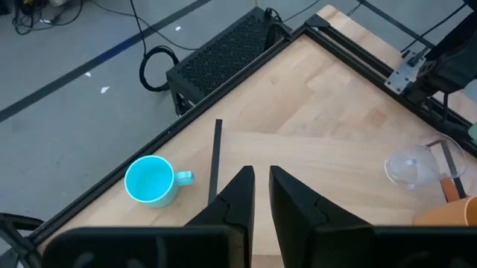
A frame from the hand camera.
The sideways and vertical offset from the gripper's axis to the light-blue mug is 18.9 cm to the left and 20.1 cm down.
For alignment with the orange cup, the direction of travel is right.
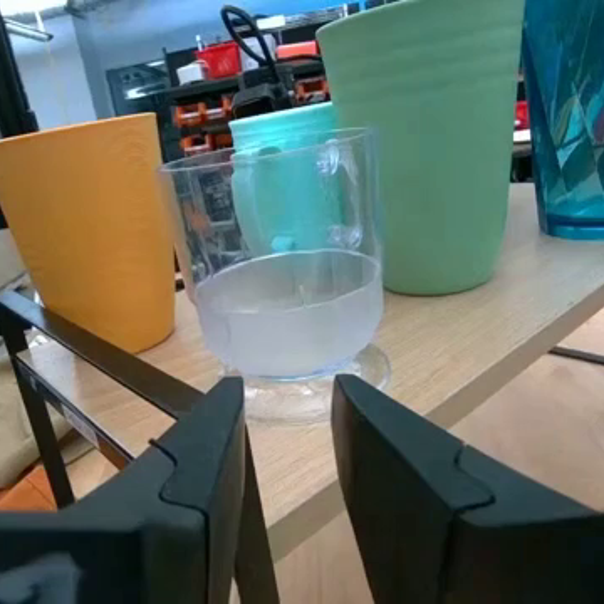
The sideways and vertical offset from the gripper's axis to the green cup at (420, 56) is 6.2 cm to the right and 7.2 cm up.
For alignment with the orange cup at (72, 175), the direction of travel is left.
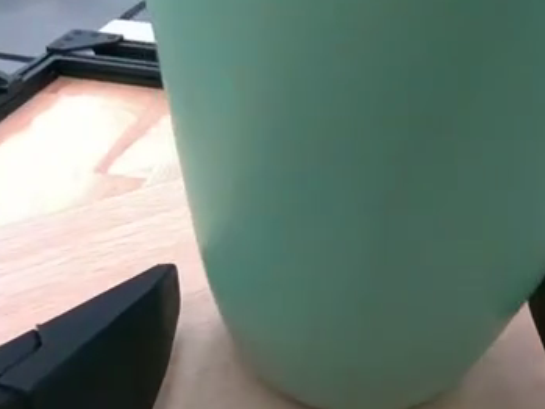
The sideways and vertical offset from the gripper's axis to the green cup is 0.1 cm to the right and 5.1 cm up.
